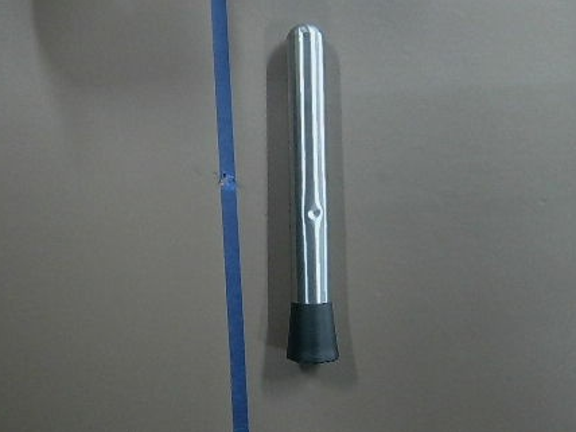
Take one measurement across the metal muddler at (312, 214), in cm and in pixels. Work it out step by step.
Real size ≈ 20.5 cm
Edge pixels: (312, 26), (312, 362)
Apparent size = 362 - 26 = 336 px
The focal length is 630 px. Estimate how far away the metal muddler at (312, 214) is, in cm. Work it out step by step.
Distance from the camera = focal length · real size / apparent size = 630 · 20.5 / 336 = 38.4 cm
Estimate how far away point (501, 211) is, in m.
0.409
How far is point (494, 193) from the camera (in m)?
0.409
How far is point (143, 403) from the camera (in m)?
0.392
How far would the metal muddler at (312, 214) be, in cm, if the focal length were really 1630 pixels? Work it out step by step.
Distance from the camera = focal length · real size / apparent size = 1630 · 20.5 / 336 = 99.4 cm
